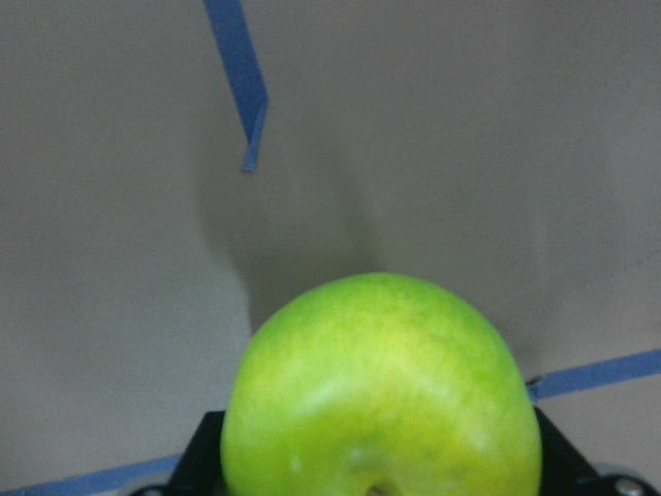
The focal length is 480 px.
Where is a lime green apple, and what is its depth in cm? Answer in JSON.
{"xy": [377, 386], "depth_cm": 11.1}
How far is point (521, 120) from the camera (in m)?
0.14
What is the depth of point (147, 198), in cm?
15.3
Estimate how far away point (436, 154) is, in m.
0.14
